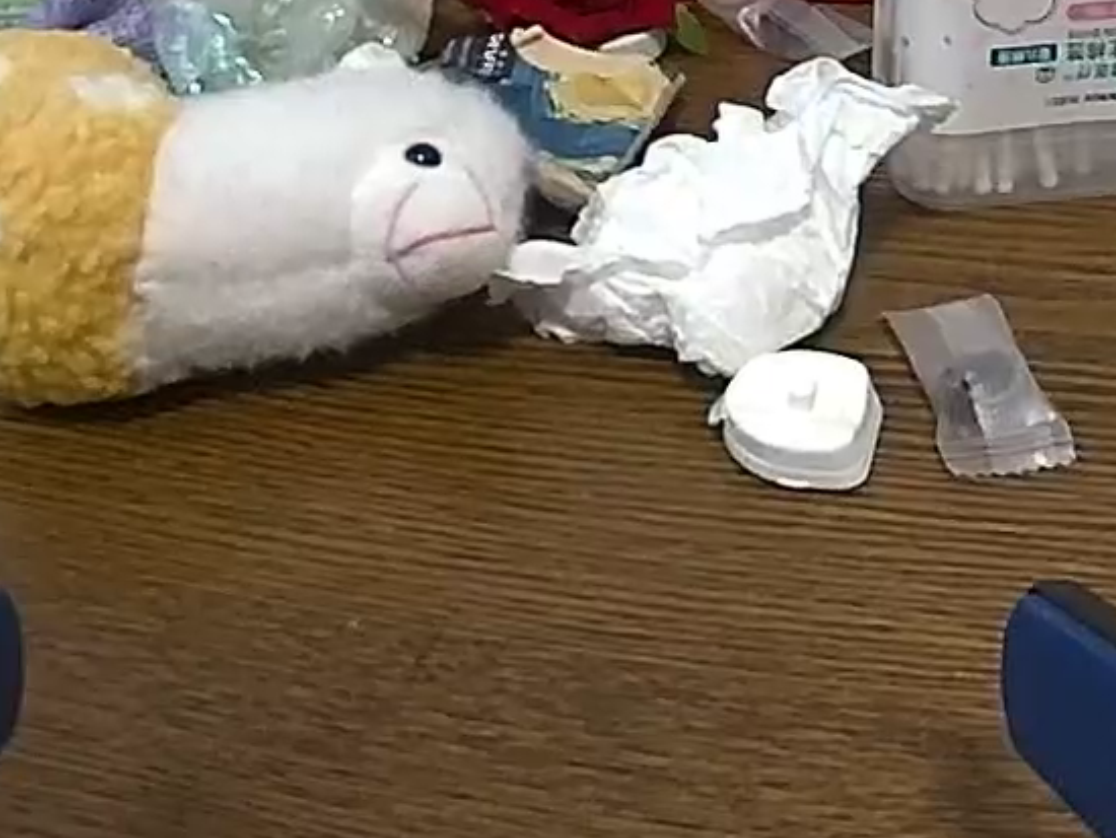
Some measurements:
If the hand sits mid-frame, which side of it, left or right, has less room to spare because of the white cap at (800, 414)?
right
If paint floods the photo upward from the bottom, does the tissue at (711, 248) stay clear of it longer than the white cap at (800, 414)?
yes
